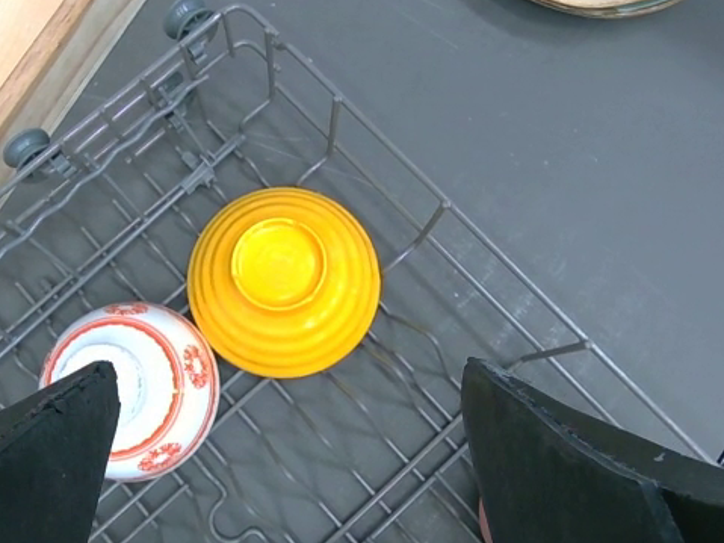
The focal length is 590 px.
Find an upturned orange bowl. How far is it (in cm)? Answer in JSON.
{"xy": [283, 280], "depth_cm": 34.4}
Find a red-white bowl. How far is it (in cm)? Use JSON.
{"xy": [156, 380], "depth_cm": 33.4}
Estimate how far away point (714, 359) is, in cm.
38.0
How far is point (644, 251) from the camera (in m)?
0.395
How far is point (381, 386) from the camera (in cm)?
38.5
